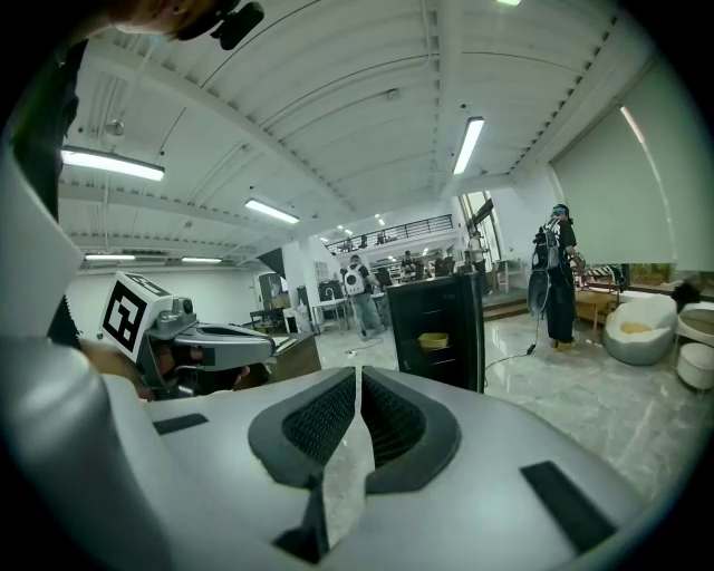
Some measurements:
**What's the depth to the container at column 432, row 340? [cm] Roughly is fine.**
87 cm

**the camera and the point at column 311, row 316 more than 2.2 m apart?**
Yes

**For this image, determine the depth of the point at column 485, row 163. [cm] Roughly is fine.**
230 cm

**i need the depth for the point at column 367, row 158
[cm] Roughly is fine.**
218 cm

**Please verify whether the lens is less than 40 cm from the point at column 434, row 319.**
No

